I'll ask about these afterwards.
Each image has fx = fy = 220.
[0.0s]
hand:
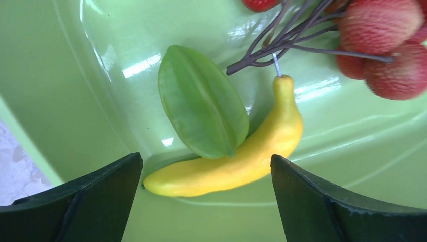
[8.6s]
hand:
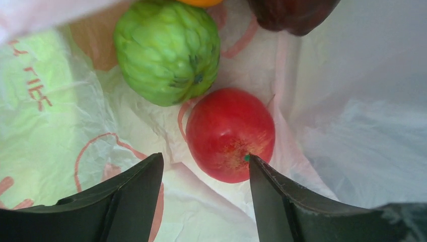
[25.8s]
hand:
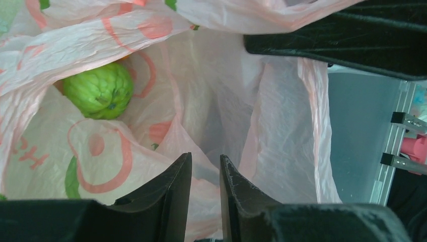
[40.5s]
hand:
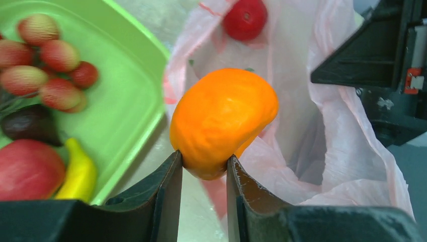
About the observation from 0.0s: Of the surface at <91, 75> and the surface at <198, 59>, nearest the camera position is the surface at <198, 59>.
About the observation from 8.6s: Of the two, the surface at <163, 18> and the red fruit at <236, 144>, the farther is the red fruit at <236, 144>.
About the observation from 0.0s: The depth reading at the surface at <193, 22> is 17.3 cm.
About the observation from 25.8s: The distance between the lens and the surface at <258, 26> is 9.0 cm.
